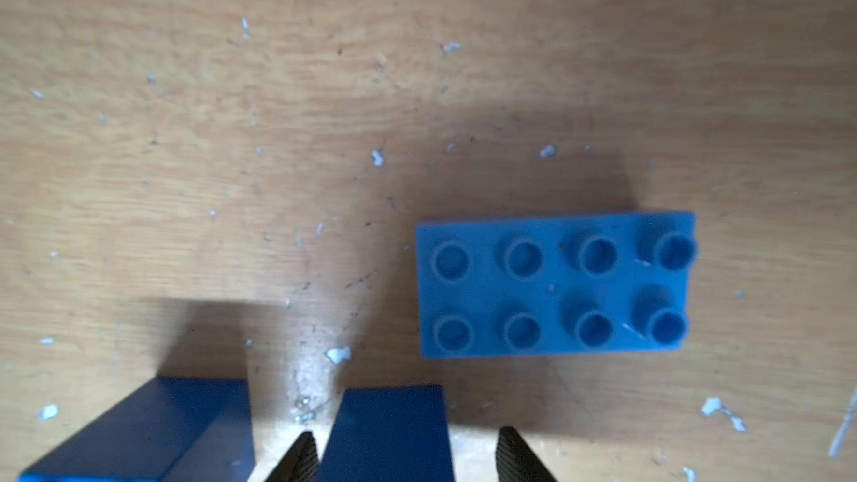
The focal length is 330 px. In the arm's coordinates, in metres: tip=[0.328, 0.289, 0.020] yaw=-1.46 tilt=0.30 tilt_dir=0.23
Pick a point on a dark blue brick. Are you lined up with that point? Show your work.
Dark blue brick: at (386, 467)
Going straight down, the gripper lands at: (400, 448)
Offset right in the image ≈ -0.003 m
Offset up in the image ≈ 0.012 m, after correcting for the viewing angle (in raw pixels, the point is below the landing spot)
Image right, in the arm's axes = (cos(yaw), sin(yaw)) = (cos(-1.46), sin(-1.46)) = (0.111, -0.994)
Image up, in the arm's axes = (-sin(yaw), cos(yaw)) = (0.994, 0.111)
Move = offset right × image right + offset up × image up = -0.003 × (0.111, -0.994) + 0.012 × (0.994, 0.111) = (0.012, 0.004) m
Target = tip + move = (0.328, 0.289) + (0.012, 0.004) = (0.340, 0.293) m
Distance to move = √(0.012² + 0.004²) = 0.013 m
Lined up (within 0.02 m)? 0.013 < 0.02, so yes
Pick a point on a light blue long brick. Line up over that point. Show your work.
Light blue long brick: at (554, 284)
Going straight down, the gripper lands at: (400, 448)
Offset right in the image ≈ 0.036 m
Offset up in the image ≈ 0.049 m
Image right, in the arm's axes = (cos(yaw), sin(yaw)) = (cos(-1.46), sin(-1.46)) = (0.111, -0.994)
Image up, in the arm's axes = (-sin(yaw), cos(yaw)) = (0.994, 0.111)
Move = offset right × image right + offset up × image up = 0.036 × (0.111, -0.994) + 0.049 × (0.994, 0.111) = (0.053, -0.030) m
Target = tip + move = (0.328, 0.289) + (0.053, -0.030) = (0.381, 0.259) m
Distance to move = √(0.053² + (-0.030)²) = 0.061 m
Already lined up (within 0.02 m)? 0.061 ≥ 0.02, so no
